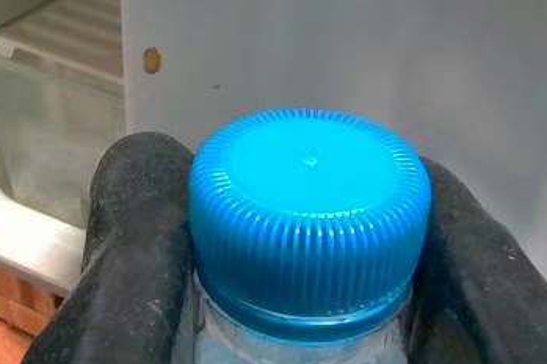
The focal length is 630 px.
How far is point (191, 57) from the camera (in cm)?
32.6
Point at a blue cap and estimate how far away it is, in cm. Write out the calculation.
Position in the image: (309, 207)
Endpoints: (190, 227), (425, 227)
Size in pixels = 425 − 190 = 235 px
Physical size ≈ 2.6 cm
Depth = focal length × physical size ÷ size in pixels = 630 × 2.6 ÷ 235 = 7.0 cm
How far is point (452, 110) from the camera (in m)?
0.236
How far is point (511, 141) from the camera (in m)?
0.215
